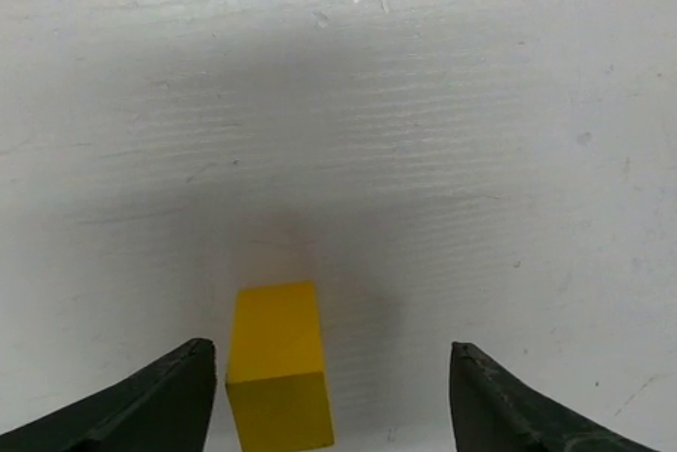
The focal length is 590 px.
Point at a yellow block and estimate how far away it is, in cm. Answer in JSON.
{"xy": [277, 391], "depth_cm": 14.5}
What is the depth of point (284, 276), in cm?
18.7
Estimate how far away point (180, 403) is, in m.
0.123
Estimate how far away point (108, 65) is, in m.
0.155
